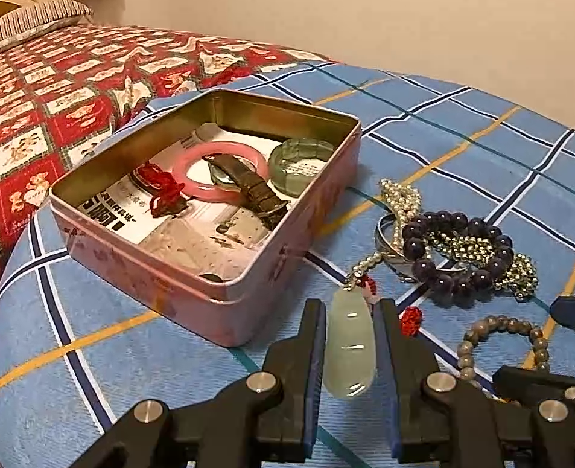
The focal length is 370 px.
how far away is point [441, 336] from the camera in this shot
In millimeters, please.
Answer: Roughly 183 mm.
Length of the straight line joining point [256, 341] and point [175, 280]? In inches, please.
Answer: approx 2.1 in
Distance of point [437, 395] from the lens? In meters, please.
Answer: About 0.070 m.
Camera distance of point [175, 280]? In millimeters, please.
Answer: 164 mm or so.
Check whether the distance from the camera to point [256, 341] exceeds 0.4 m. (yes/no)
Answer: No.
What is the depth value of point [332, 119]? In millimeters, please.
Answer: It's 293 mm away.
